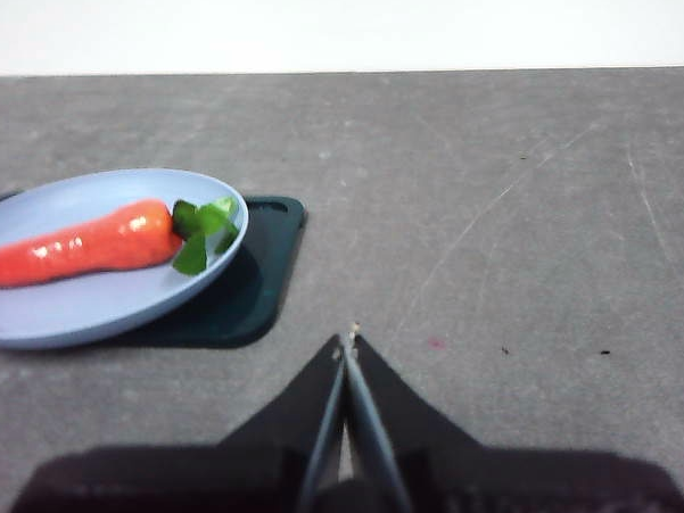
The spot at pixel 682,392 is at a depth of twenty-five centimetres.
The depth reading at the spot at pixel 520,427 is twenty-four centimetres.
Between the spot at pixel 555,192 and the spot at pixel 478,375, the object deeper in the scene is the spot at pixel 555,192.
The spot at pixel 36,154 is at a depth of fifty-three centimetres.
